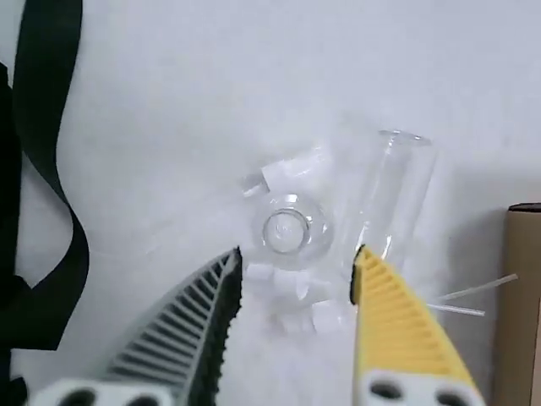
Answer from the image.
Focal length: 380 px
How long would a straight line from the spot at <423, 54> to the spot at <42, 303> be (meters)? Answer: Roughly 0.293 m
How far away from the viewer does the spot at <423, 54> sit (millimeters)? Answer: Roughly 233 mm
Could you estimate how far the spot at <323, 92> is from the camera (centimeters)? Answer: Roughly 24.3 cm
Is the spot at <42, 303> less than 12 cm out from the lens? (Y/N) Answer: N
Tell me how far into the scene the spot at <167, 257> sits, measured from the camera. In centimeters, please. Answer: Roughly 26.3 cm
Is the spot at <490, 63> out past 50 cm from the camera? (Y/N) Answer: N
